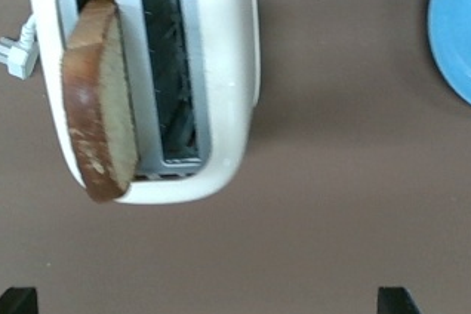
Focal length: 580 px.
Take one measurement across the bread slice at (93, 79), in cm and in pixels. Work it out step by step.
Physical span ~ 11.3 cm
Endpoints: (83, 7), (110, 198)
Span in pixels = sqrt((110 - 83)**2 + (198 - 7)**2) = 193 px
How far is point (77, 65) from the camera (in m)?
0.299
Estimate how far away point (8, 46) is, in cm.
52.0
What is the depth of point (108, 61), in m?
0.327
